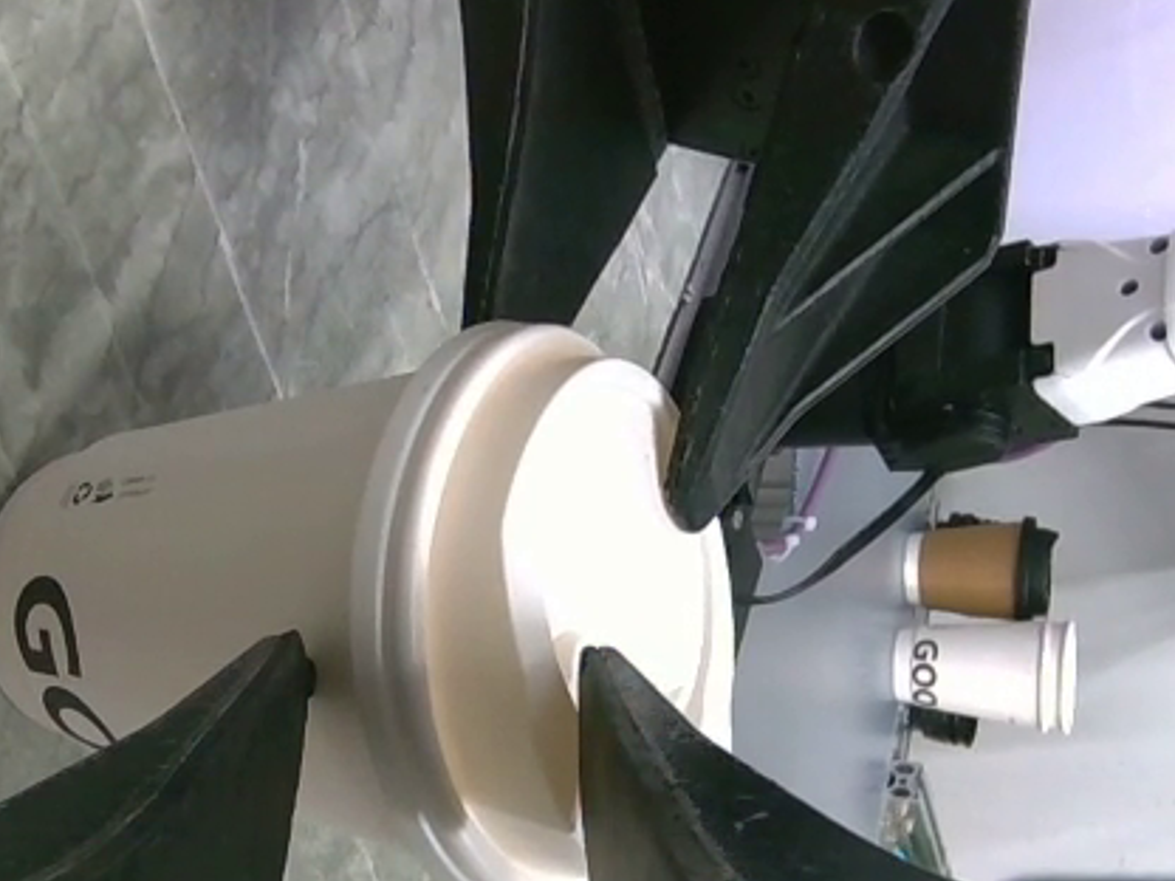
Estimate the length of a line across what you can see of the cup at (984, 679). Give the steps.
Physical size ≈ 7.3 cm
Edges: (984, 625), (984, 718)
Apparent size = 718 - 625 = 93 px
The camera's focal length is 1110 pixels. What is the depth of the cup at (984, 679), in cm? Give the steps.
Distance = focal length * physical size / apparent size = 1110 * 7.3 / 93 = 87.1 cm
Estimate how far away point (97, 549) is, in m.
0.184
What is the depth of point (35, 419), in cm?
21.8
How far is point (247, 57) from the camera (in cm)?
26.6
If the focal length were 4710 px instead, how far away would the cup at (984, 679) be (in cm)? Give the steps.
Distance = focal length * physical size / apparent size = 4710 * 7.3 / 93 = 369.7 cm
